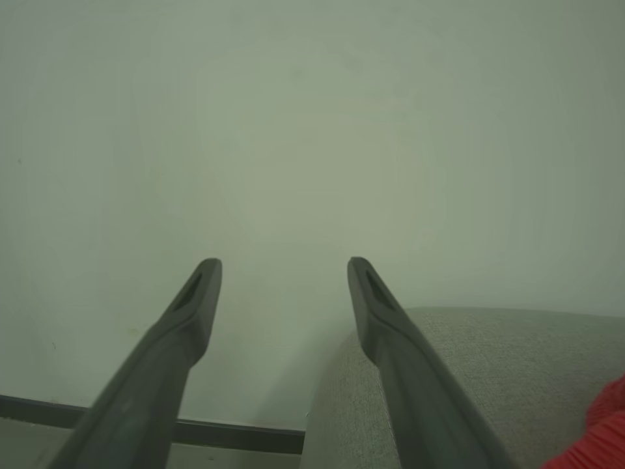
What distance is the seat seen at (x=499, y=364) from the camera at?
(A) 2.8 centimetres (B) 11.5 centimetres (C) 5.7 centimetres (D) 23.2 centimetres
D
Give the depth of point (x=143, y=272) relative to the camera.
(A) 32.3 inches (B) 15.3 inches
B
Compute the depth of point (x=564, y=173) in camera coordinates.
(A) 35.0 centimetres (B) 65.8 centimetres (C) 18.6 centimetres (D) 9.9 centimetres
A
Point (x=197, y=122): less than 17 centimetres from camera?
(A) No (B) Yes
A
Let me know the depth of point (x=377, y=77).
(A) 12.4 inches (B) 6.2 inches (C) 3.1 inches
A
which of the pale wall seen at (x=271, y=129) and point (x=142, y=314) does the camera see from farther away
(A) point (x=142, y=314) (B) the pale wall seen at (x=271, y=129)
A
